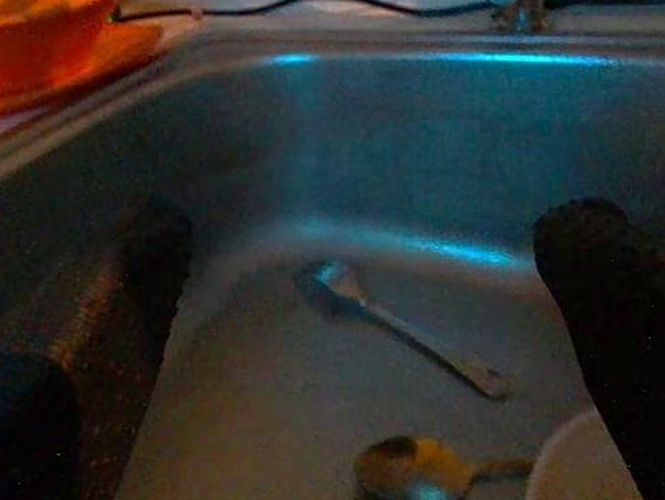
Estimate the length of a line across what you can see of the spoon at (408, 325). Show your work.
True span ≈ 17.1 cm
Opposite edges: (302, 270), (498, 372)
Span in pixels = √((498 - 302)² + (372 - 270)²) = 221 px
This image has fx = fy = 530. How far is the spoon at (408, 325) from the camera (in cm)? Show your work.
Distance = focal length × true span / span in pixels = 530 × 17.1 / 221 = 41.0 cm
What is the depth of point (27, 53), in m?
0.36
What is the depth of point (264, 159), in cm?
43.4
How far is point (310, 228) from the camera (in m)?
0.45
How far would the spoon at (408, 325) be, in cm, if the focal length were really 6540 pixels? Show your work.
Distance = focal length × true span / span in pixels = 6540 × 17.1 / 221 = 506.0 cm
